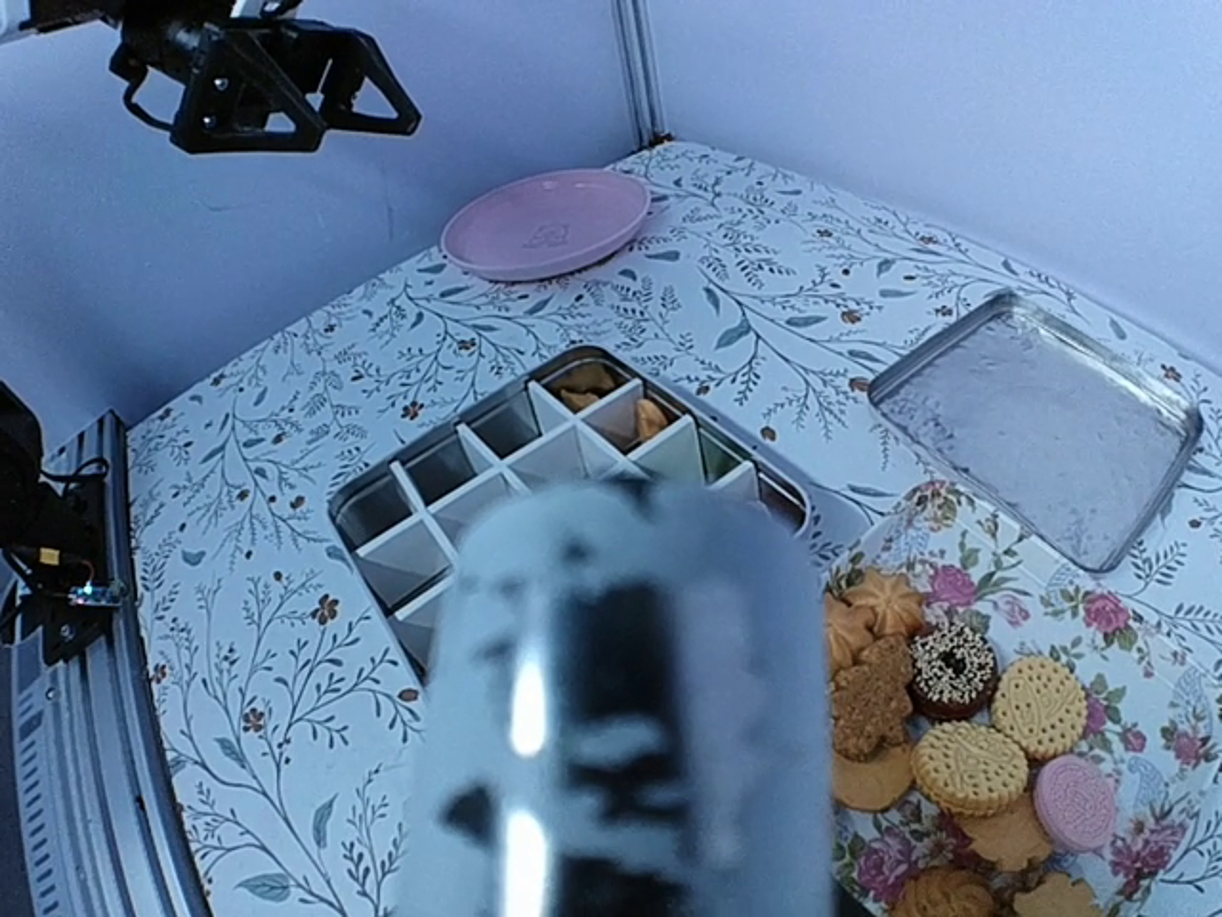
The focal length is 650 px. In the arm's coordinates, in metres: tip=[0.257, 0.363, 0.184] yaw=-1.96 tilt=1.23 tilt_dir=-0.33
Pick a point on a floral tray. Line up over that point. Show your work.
Floral tray: pixel (986, 574)
Going straight down, the gripper lands at: (695, 893)
Error right in the image: about 0.158 m
Error up in the image: about 0.129 m
Image right, in the arm's axes = (cos(yaw), sin(yaw)) = (cos(-1.96), sin(-1.96)) = (-0.379, -0.925)
Image up, in the arm's axes = (-sin(yaw), cos(yaw)) = (0.925, -0.379)
Move = error right * image right + error up * image up = 0.158 * (-0.379, -0.925) + 0.129 * (0.925, -0.379) = (0.059, -0.195) m
Goal = tip + move = (0.257, 0.363) + (0.059, -0.195) = (0.316, 0.168) m
Length of the move = sqrt(0.059^2 + (-0.195)^2) = 0.204 m
Already lined up (within 0.02 m)? 0.204 >= 0.02, so no
